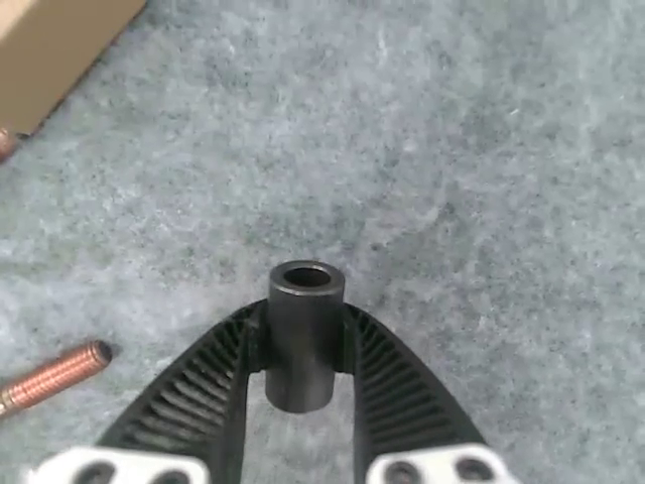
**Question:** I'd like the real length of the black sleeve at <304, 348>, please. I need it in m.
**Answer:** 0.040 m.

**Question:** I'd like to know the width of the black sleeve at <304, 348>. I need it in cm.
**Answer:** 1.9 cm.

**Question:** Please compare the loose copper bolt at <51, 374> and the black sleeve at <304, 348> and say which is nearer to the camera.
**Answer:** The black sleeve.

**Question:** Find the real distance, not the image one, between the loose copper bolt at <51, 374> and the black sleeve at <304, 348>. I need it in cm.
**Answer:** 8.1 cm.

